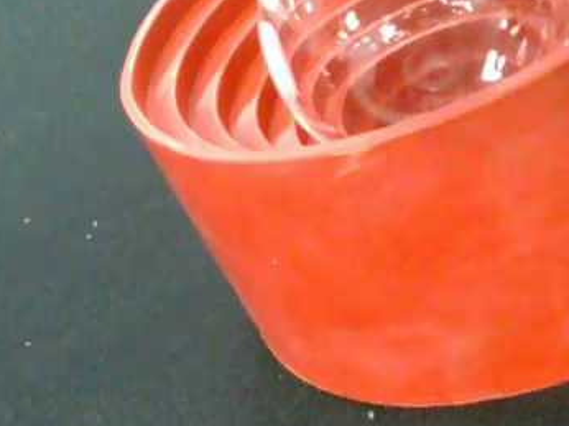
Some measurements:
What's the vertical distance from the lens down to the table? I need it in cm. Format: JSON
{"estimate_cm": 11.8}
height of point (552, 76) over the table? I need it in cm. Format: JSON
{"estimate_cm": 5.0}
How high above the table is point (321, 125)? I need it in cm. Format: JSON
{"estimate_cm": 3.6}
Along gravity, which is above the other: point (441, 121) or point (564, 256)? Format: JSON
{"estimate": "point (441, 121)"}
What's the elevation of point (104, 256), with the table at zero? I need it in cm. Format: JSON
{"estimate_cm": 0.0}
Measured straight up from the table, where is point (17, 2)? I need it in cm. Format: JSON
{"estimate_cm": 0.0}
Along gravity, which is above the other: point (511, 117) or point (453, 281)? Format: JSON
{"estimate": "point (511, 117)"}
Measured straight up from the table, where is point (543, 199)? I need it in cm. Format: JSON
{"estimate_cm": 3.5}
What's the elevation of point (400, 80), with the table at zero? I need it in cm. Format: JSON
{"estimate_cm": 3.6}
